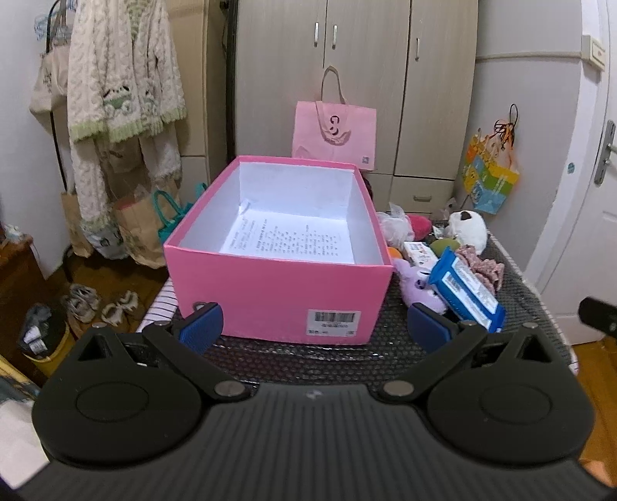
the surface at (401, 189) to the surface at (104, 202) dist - 1263 millimeters
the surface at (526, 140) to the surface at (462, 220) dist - 658 millimeters
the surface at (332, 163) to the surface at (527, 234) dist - 754 millimeters
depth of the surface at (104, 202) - 830 millimeters
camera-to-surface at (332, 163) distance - 477 millimeters
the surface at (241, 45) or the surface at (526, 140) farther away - the surface at (241, 45)
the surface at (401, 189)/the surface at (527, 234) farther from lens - the surface at (401, 189)
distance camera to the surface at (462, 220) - 442 millimeters
